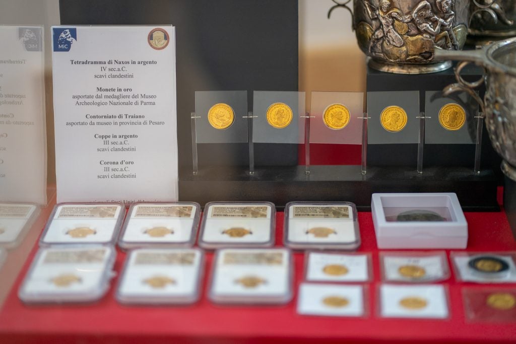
[INFO] farther object (the silver cup base at (409, 67) | point (29, 295)): silver cup base at (409, 67)
[INFO] the white printed placard at (115, 113) depth value (centimetres): 77.6
[INFO] distance the coin holder card at (68, 275) to the gold coin at (321, 231) (centimetres): 19.2
[INFO] viewer distance to the round dark coin at (420, 216) (centimetres): 74.8
[INFO] distance camera to the gold coin at (321, 231) (centimetres): 74.1
[INFO] range to the coin holder card at (68, 275) (centimetres): 69.3
[INFO] distance from the white printed placard at (115, 113) to the round dark coin at (420, 216) (centimetres): 25.4
